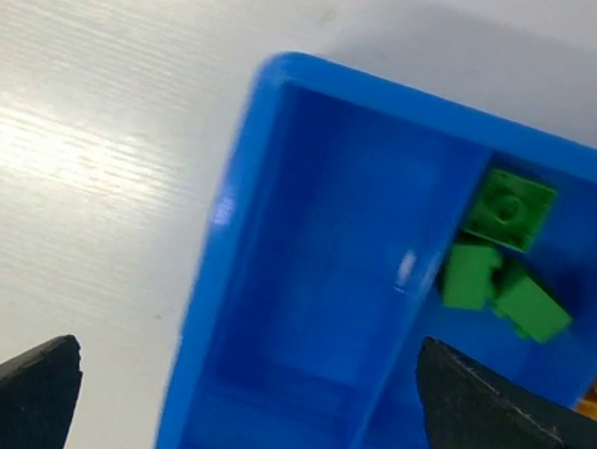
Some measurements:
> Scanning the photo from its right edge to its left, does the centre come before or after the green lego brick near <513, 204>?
After.
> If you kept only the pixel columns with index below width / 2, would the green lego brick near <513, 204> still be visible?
No.
